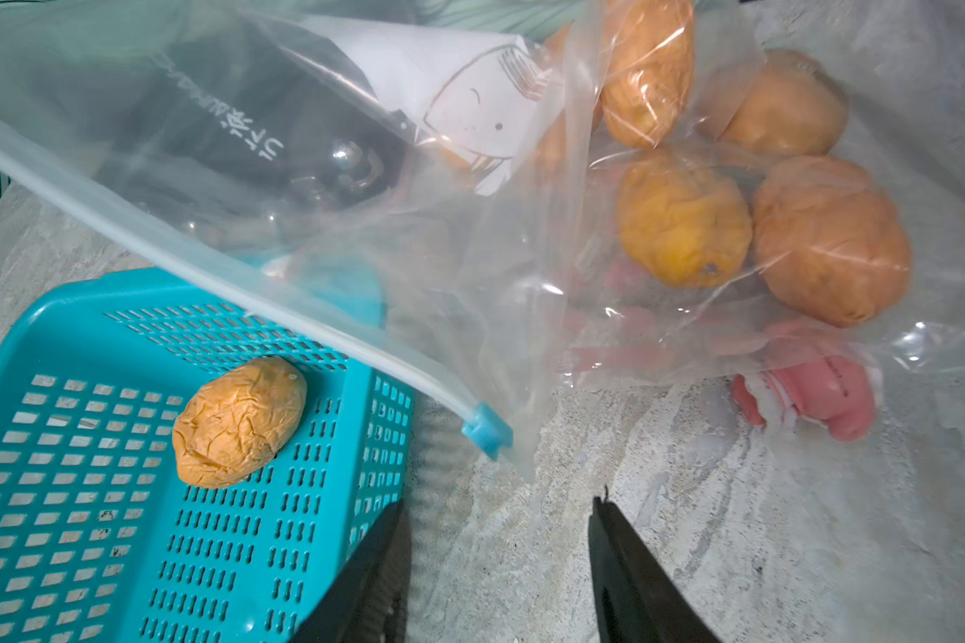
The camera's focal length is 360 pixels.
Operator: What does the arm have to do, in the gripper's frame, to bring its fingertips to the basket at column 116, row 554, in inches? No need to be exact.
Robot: 11 inches left / 7 inches down / 4 inches forward.
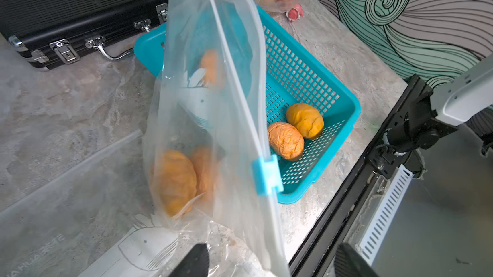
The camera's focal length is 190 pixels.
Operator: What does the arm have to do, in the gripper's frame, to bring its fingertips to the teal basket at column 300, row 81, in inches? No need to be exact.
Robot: 3 inches right / 0 inches up / 15 inches forward.
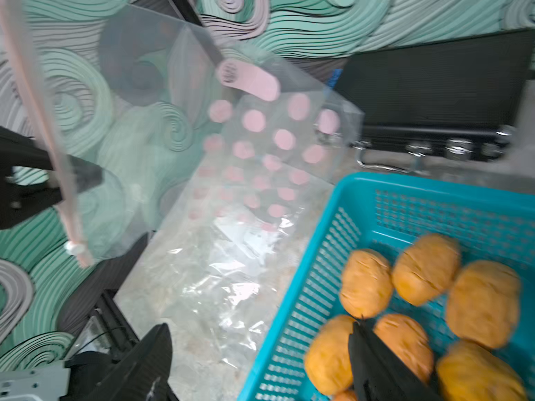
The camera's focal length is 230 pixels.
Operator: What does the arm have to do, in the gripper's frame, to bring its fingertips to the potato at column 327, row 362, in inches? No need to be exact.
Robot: 3 inches right / 8 inches down / 4 inches forward.
